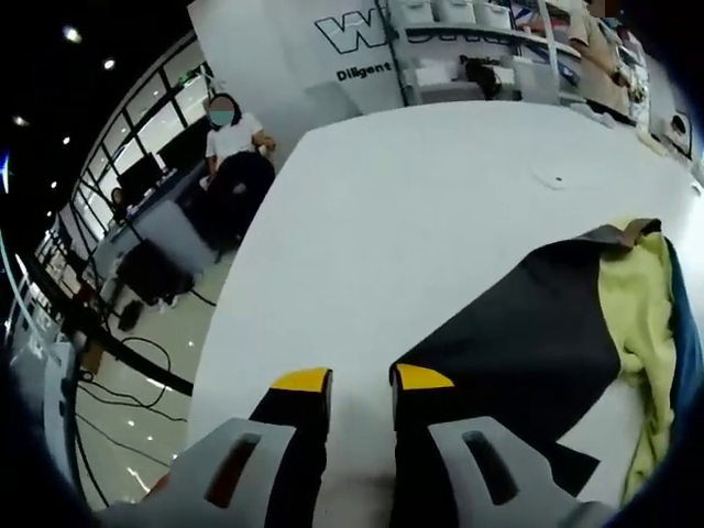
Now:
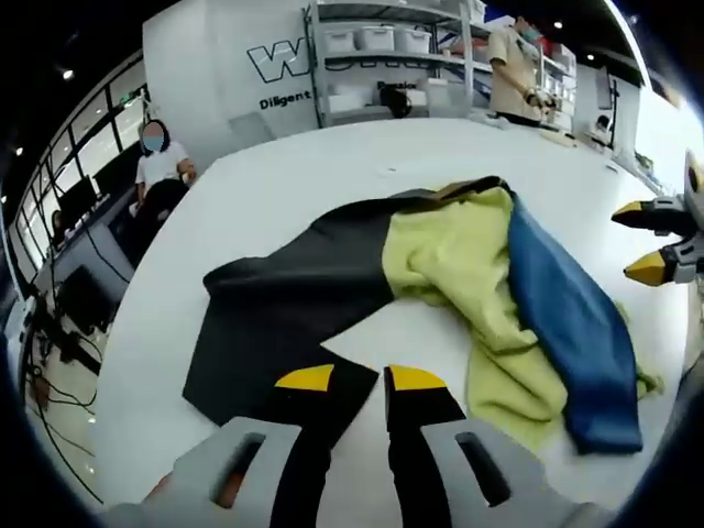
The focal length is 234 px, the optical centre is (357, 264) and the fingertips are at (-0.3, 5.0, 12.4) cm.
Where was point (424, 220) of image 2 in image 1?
[628, 276]
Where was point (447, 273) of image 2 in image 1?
[657, 358]
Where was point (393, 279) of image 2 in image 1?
[622, 364]
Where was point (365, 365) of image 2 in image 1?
[591, 455]
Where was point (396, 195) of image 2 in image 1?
[595, 234]
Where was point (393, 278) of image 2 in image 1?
[622, 362]
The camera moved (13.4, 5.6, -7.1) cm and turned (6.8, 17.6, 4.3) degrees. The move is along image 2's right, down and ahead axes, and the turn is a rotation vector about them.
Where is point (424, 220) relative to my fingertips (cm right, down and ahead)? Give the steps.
Same point in image 1: (628, 276)
Lens distortion: too large to triangulate
Estimated depth ≈ 24.6 cm
Right of the camera ≈ 7.3 cm
Down from the camera ≈ -4.8 cm
Offset = (right, down, depth) - fingertips = (7.3, -4.8, 24.6) - (-0.3, 5.0, 12.4) = (7.6, -9.8, 12.2) cm
Between the fingers? no
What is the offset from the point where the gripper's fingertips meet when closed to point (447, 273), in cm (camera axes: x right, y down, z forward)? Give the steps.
Same point in image 1: (657, 358)
Lens distortion: too large to triangulate
Estimated depth ≈ 16.5 cm
Right of the camera ≈ 6.7 cm
Down from the camera ≈ 0.7 cm
Offset = (right, down, depth) - fingertips = (6.7, 0.7, 16.5) - (-0.3, 5.0, 12.4) = (7.0, -4.3, 4.1) cm
Between the fingers? no
